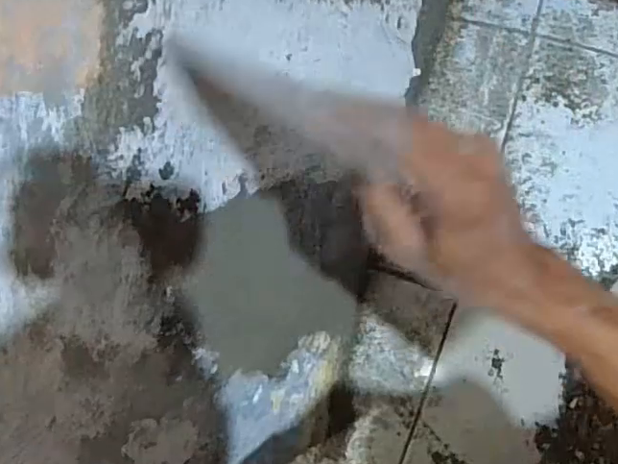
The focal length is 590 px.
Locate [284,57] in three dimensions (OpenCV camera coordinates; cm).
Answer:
(-1.8, -12.4, 40.7)

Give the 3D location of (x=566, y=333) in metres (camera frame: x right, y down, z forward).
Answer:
(0.150, 0.055, 0.318)

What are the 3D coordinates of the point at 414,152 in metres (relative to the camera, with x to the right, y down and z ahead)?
(0.052, -0.040, 0.290)

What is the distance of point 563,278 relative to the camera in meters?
0.325

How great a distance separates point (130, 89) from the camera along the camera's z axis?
0.291 metres

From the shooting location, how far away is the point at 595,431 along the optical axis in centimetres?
50.6

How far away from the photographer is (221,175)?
0.380 m

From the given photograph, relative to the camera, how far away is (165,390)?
0.379 m

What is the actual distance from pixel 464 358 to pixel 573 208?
19.3 cm

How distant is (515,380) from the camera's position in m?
0.564

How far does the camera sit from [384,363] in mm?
630

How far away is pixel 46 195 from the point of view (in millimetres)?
259

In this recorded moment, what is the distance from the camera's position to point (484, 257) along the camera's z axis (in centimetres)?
30.6
